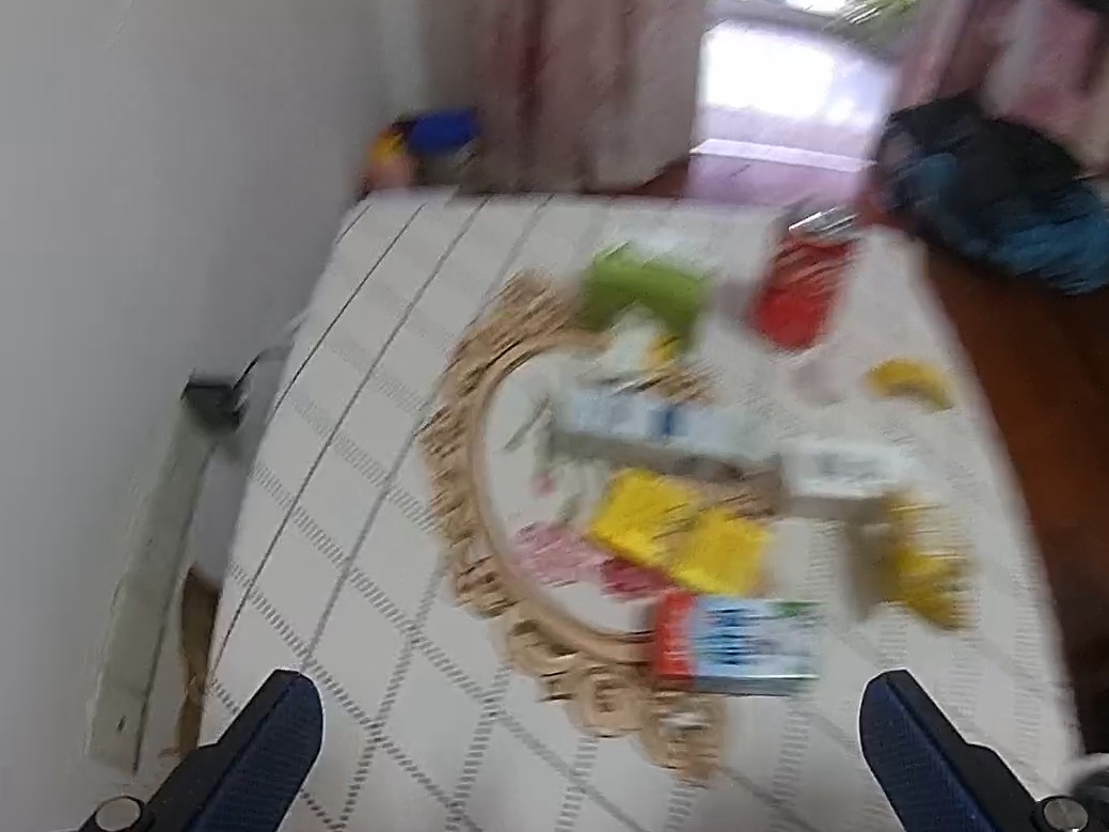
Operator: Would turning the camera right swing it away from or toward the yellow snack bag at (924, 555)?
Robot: toward
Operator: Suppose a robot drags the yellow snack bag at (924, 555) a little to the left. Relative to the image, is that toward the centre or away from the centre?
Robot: toward the centre
